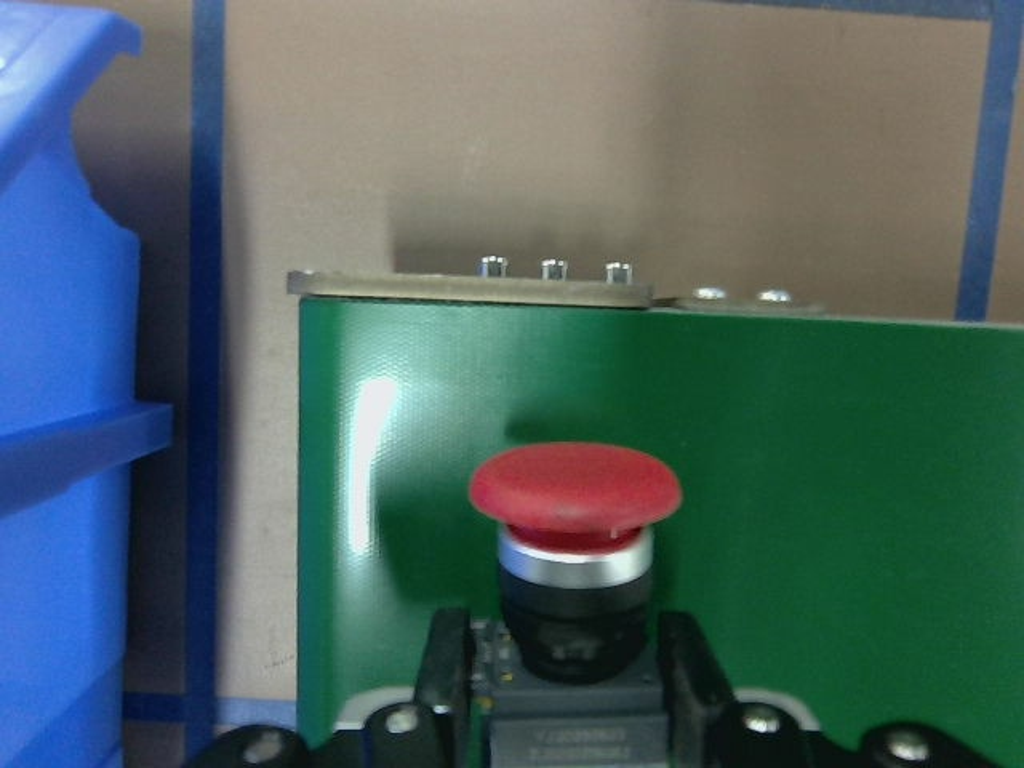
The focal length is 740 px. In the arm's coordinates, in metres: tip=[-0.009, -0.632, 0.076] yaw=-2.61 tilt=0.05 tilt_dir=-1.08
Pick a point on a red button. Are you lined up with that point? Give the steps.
Red button: at (599, 492)
Going straight down, the gripper lands at: (573, 653)
Offset right in the image ≈ 0.004 m
Offset up in the image ≈ 0.040 m
Image right, in the arm's axes = (cos(yaw), sin(yaw)) = (cos(-2.61), sin(-2.61)) = (-0.862, -0.507)
Image up, in the arm's axes = (-sin(yaw), cos(yaw)) = (0.507, -0.862)
Move = offset right × image right + offset up × image up = 0.004 × (-0.862, -0.507) + 0.040 × (0.507, -0.862) = (0.017, -0.037) m
Target = tip + move = (-0.009, -0.632) + (0.017, -0.037) = (0.008, -0.669) m
Distance to move = √(0.017² + (-0.037)²) = 0.041 m
Lined up (within 0.02 m)? 0.041 ≥ 0.02, so no
